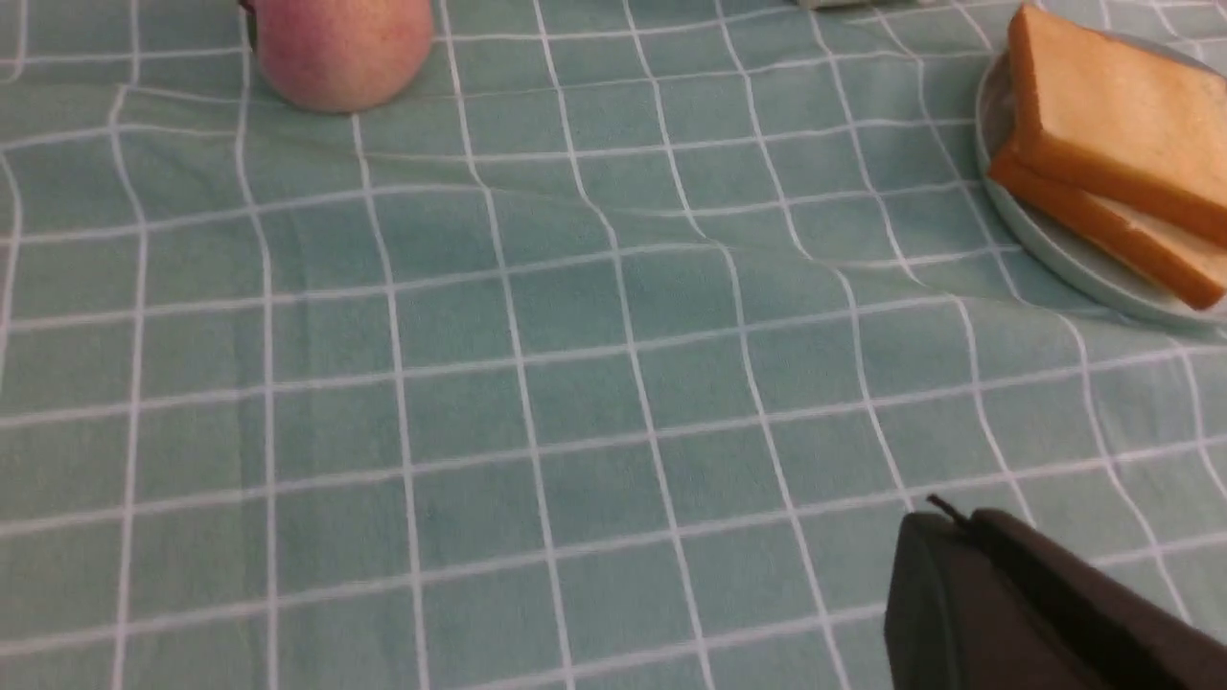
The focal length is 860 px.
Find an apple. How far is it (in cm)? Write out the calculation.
Pixel: (342, 49)
Opposite edges: (257, 56), (427, 56)
Apparent size = 427 − 257 = 170 px
Actual size ≈ 6.9 cm
Depth = focal length × actual size / apparent size = 860 × 6.9 / 170 = 34.9 cm
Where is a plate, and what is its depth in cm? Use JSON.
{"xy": [1076, 260], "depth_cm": 40.9}
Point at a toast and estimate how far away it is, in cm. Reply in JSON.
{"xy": [1122, 111], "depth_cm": 41.6}
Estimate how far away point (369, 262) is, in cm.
35.7
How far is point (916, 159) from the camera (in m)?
0.434
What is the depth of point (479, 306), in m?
0.357
